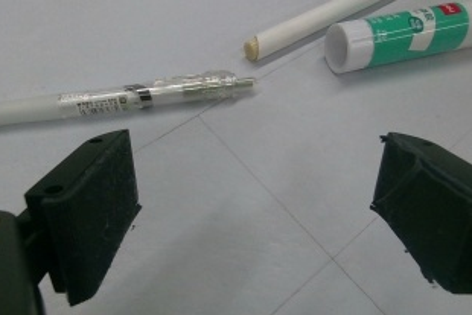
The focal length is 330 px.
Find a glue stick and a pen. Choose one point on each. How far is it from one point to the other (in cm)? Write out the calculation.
Glue stick: pixel (370, 41), depth ~ 16.4 cm
Pen: pixel (215, 85), depth ~ 16.6 cm
Gap in the image plane ~ 8.1 cm
Depth gap = 16.6 - 16.4 = 0.2 cm
Straight-line distance = sqrt(gap in the image plane**2 + depth gap**2) = sqrt(8.1**2 + 0.2**2) = 8.1 cm
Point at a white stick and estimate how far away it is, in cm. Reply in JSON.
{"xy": [276, 38], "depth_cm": 18.0}
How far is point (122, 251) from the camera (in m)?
0.131
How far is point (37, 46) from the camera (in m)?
0.183
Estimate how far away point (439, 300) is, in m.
0.127
